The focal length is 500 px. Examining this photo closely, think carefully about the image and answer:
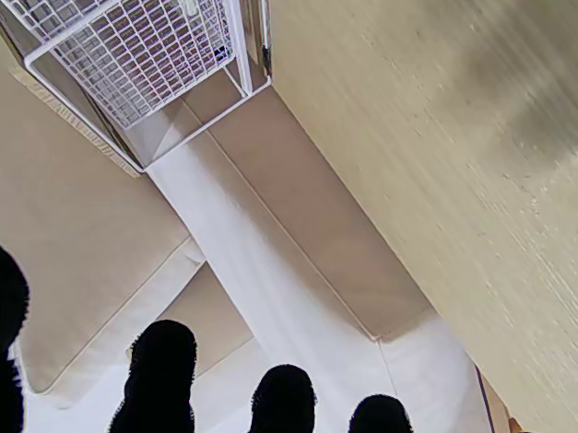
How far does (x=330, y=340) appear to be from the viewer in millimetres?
526

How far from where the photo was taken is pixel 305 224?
0.51 m

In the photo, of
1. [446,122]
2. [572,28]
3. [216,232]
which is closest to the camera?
[572,28]

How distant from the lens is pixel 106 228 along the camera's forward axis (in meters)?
0.53

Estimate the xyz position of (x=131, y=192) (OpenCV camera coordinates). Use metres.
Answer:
(-0.174, -0.027, 0.539)

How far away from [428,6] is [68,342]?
1.501 ft

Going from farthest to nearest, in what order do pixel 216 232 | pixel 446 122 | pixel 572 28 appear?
pixel 216 232, pixel 446 122, pixel 572 28

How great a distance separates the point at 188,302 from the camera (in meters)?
0.53

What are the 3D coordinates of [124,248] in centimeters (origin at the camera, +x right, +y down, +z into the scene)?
(-17.8, 3.4, 52.7)

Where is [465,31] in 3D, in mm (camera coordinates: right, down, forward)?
(62, -66, 200)

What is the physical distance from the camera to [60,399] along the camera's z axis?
486mm

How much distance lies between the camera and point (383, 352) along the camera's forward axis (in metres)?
0.54

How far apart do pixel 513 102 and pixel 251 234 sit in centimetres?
34.1

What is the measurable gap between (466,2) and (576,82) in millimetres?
46

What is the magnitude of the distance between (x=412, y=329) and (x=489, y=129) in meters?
0.35

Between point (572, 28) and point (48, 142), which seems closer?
point (572, 28)

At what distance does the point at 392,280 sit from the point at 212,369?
0.21 metres

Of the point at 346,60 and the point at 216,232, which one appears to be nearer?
the point at 346,60

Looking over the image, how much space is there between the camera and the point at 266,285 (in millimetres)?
518

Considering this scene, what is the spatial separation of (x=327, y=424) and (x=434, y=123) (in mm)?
364

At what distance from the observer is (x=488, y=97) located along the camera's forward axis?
210 mm

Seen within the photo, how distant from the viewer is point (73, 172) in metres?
0.53

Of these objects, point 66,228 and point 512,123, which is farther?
point 66,228
